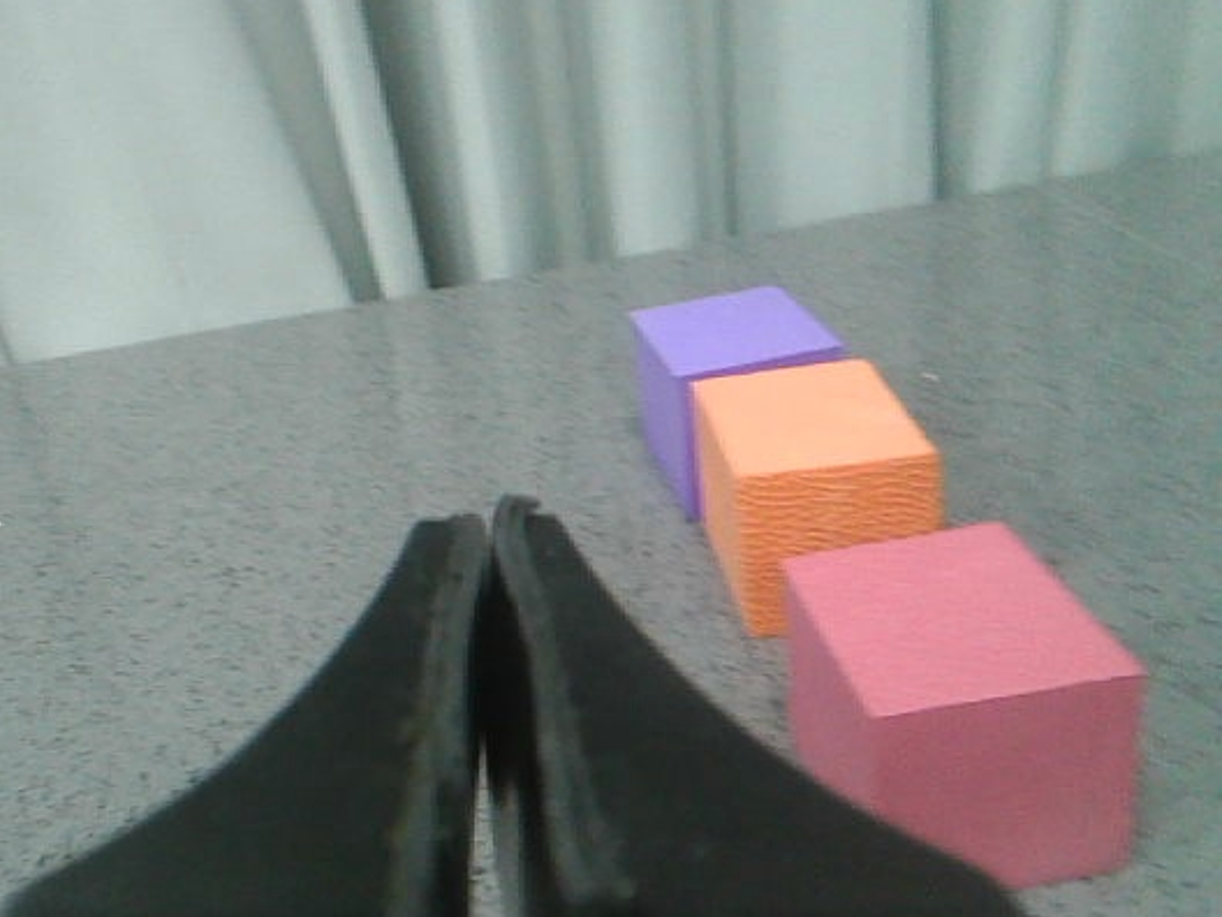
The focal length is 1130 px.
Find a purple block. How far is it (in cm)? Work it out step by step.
Location: (746, 332)
Opposite edges: (646, 436), (779, 288)
Apparent size = sqrt((779 - 646)^2 + (436 - 288)^2) = 199 px
Real size: about 7.8 cm
Depth = focal length * real size / apparent size = 1130 * 7.8 / 199 = 44.3 cm
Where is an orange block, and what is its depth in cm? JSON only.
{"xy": [818, 461], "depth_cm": 33.4}
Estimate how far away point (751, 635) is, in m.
0.357
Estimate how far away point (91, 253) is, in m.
0.633
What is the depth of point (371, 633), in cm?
8.7
